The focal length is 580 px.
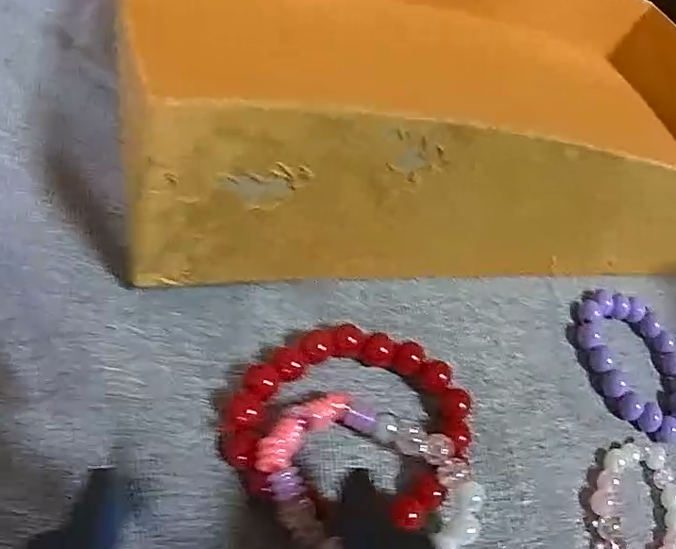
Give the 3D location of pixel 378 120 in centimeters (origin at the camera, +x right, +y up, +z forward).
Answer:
(0.9, 3.3, 12.2)

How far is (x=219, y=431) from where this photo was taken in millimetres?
133

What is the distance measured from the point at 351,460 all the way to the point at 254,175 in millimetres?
73

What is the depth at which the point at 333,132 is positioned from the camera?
122mm

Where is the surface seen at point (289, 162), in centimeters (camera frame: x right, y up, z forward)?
(-1.0, 2.5, 12.5)

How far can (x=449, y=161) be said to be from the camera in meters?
0.140

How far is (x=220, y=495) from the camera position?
0.407ft

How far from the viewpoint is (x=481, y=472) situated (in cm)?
14.9

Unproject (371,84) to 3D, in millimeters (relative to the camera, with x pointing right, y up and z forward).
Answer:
(17, 82, 242)

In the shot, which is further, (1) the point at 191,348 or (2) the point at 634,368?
(2) the point at 634,368

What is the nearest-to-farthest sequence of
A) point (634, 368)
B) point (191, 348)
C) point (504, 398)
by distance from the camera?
point (191, 348) → point (504, 398) → point (634, 368)

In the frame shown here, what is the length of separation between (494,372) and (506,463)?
0.029 m

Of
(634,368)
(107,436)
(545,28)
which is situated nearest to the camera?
(107,436)

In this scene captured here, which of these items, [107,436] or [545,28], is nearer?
[107,436]

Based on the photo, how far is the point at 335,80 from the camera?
0.235 meters

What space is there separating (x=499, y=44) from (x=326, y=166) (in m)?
0.246

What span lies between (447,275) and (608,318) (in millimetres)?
73

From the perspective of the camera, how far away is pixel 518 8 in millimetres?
336

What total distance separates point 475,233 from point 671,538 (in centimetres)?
12.0

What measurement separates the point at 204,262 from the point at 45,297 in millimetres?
44

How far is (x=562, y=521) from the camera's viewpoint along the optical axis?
0.148 metres

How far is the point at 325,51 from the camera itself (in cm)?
24.9

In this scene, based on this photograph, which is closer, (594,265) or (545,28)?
(594,265)
